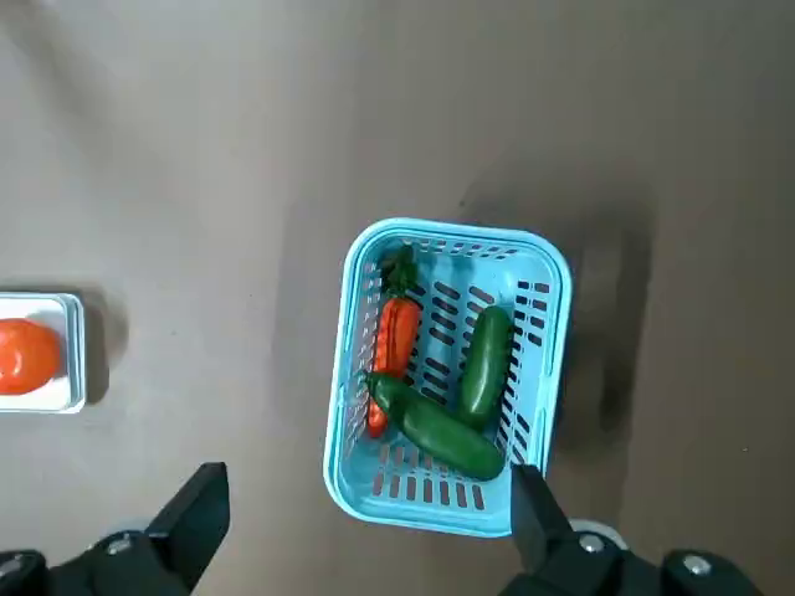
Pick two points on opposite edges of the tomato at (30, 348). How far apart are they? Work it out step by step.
Real span ≈ 7.5 cm
Opposite edges: (30, 322), (30, 390)
Span in the image = 390 − 322 = 68 px
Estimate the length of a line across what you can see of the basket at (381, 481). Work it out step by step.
Real span ≈ 27.2 cm
Opposite edges: (429, 529), (463, 224)
Span in the image = √((463 − 429)² + (529 − 224)²) = 307 px
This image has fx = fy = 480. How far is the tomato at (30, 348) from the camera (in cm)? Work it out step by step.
Depth = focal length × real span / span in the image = 480 × 7.5 / 68 = 52.9 cm
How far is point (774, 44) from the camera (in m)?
0.538
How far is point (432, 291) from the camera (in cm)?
57.1
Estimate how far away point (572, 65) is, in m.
0.550
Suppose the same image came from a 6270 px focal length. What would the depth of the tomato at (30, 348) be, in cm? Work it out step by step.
Depth = focal length × real span / span in the image = 6270 × 7.5 / 68 = 691.5 cm
